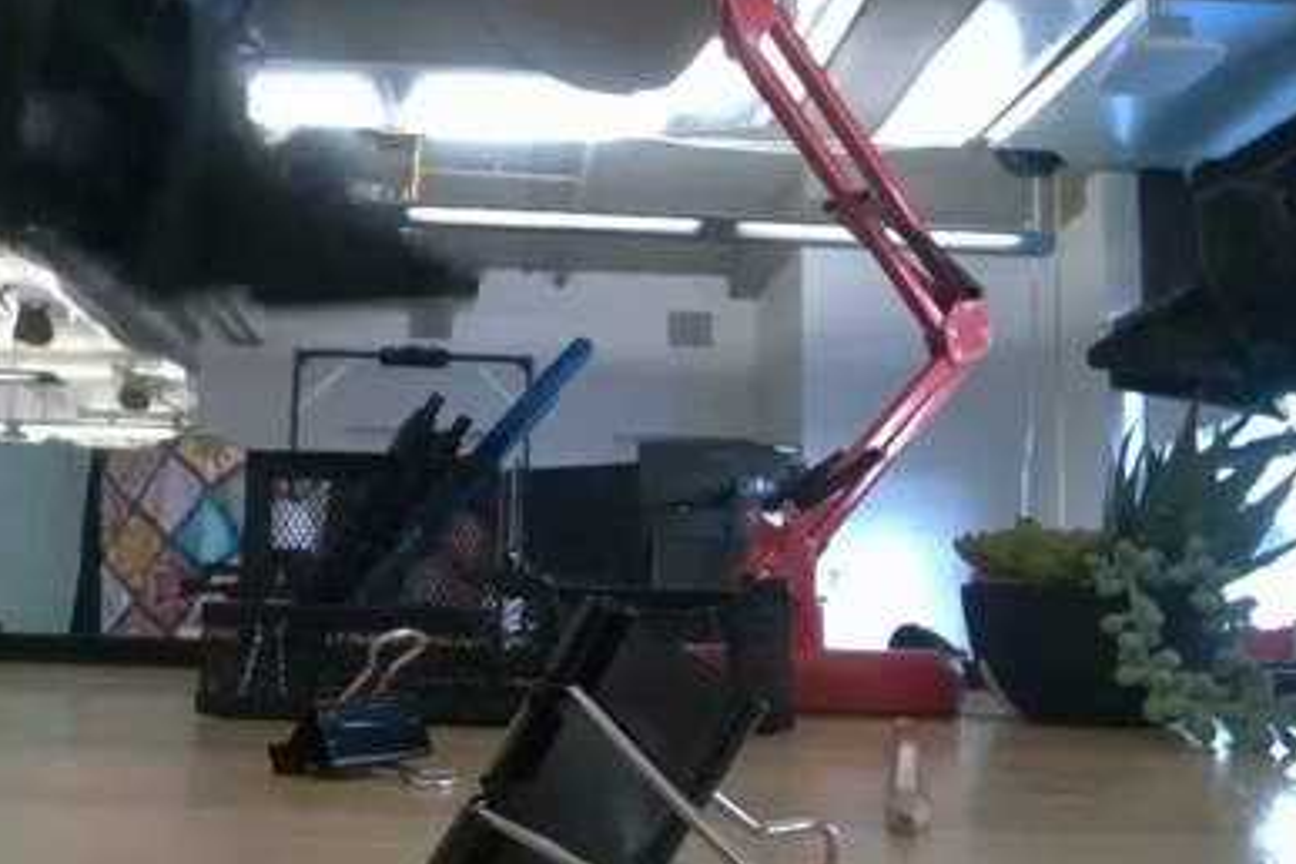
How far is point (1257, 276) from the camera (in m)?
0.433
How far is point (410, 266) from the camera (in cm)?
28.0
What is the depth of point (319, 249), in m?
0.278
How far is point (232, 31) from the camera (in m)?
0.325
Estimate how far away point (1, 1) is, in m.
0.218
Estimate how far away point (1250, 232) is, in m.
0.439
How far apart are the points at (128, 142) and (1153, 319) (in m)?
0.478
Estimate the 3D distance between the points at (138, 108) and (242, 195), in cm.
3.2
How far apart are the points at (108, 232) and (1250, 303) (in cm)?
42.8
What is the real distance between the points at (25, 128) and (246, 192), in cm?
6.3
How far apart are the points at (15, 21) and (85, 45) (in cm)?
7.2
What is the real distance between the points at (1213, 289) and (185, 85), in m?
0.409
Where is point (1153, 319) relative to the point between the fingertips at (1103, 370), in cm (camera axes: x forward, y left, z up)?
-4.1, -0.2, 1.9
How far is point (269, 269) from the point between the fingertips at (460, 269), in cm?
5.2
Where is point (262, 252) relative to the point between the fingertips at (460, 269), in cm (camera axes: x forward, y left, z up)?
-2.1, 4.9, 0.0
